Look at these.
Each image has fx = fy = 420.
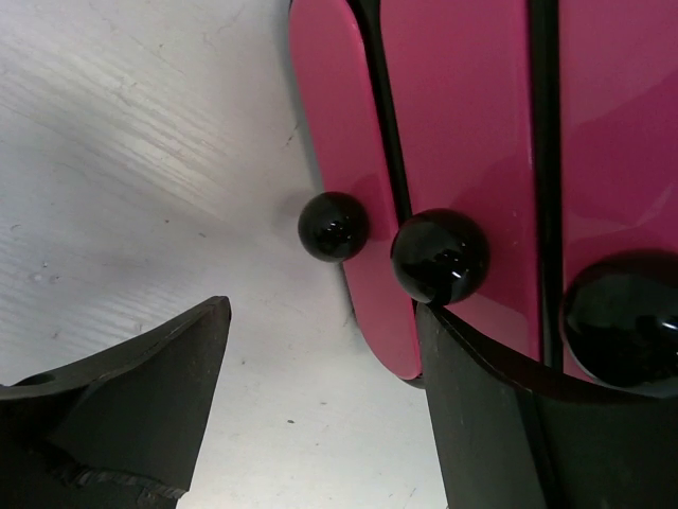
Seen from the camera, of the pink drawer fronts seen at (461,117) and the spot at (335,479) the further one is the spot at (335,479).
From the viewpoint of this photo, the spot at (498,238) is 12 centimetres away.
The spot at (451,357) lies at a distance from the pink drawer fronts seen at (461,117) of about 7 centimetres.
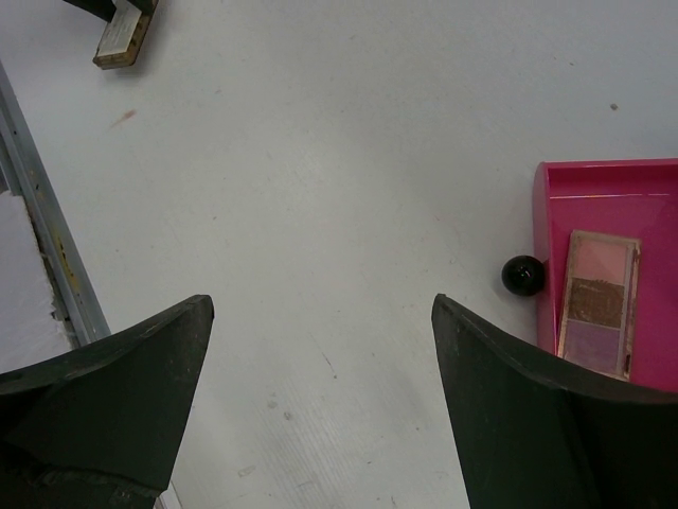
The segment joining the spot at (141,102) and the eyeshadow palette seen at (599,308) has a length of 48 centimetres.
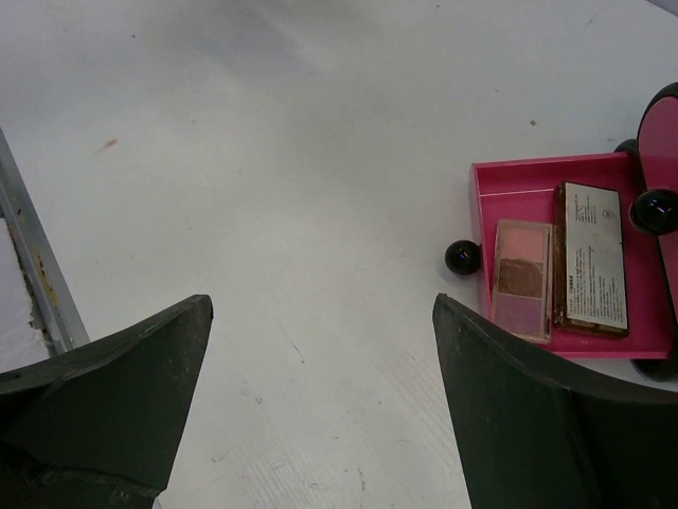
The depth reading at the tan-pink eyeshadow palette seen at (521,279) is 34 centimetres.
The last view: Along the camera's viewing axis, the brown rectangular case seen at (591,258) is 33 centimetres out.
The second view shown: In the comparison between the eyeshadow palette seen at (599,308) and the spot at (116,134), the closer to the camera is the eyeshadow palette seen at (599,308).
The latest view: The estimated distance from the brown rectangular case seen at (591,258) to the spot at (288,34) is 44 centimetres.
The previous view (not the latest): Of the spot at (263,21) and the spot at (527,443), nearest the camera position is the spot at (527,443).
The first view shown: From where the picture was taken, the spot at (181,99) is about 16 centimetres away.
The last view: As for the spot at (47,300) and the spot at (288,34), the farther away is the spot at (288,34).
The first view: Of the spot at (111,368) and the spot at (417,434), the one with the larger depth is the spot at (417,434).
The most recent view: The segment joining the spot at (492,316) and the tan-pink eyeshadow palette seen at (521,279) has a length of 5 centimetres.
